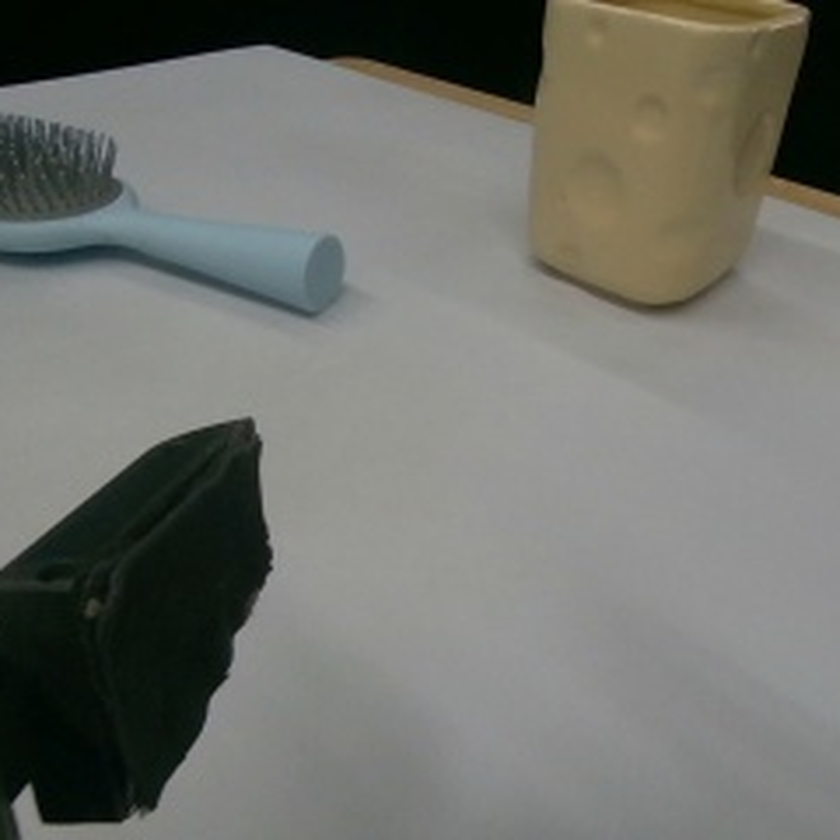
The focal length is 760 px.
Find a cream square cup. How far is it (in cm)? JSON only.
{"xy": [666, 75], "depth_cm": 26.2}
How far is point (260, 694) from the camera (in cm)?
17.1
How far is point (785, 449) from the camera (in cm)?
25.3
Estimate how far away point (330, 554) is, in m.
0.205
